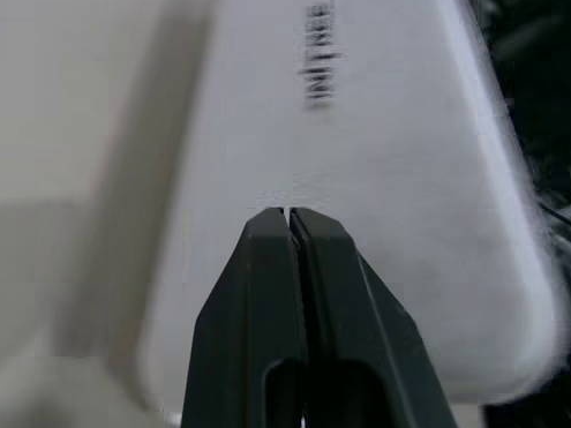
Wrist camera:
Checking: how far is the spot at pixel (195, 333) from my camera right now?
6.6 cm
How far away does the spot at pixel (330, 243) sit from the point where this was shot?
7.6 cm
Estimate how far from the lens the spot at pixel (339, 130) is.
11.6 cm
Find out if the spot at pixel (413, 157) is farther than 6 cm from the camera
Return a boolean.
true
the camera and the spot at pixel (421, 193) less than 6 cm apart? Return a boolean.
false
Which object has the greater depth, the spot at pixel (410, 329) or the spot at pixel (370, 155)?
the spot at pixel (370, 155)
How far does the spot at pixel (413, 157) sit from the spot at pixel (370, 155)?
1.0 cm
